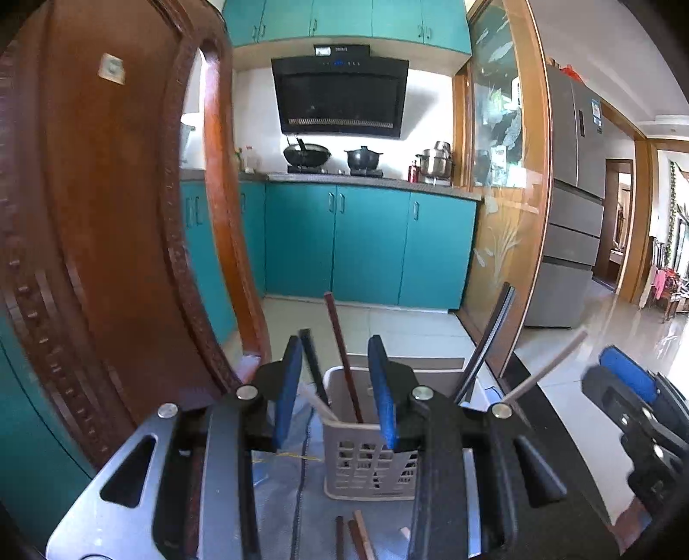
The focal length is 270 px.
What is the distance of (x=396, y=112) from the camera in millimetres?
1631

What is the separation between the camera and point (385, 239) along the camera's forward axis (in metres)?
1.566

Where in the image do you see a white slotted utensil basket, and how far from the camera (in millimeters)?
(371, 458), 177 millimeters

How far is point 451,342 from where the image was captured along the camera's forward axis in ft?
4.575

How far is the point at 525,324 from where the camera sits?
1517 millimetres

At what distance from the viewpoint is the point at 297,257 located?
1621mm

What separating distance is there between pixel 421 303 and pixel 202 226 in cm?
136.8

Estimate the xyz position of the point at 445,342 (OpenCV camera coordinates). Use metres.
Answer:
(0.572, 0.352, 1.390)

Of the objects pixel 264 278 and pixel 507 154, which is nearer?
pixel 507 154

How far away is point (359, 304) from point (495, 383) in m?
0.974

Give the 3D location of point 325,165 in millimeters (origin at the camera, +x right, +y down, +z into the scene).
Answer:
(-140, -865, 1879)

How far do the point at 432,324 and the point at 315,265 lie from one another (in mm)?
816

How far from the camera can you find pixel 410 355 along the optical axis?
127.1cm

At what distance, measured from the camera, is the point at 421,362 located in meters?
0.248

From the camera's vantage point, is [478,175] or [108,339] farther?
[478,175]

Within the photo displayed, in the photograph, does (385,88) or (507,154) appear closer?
(507,154)

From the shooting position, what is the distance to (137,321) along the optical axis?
0.138m

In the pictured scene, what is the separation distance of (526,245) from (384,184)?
0.852 m
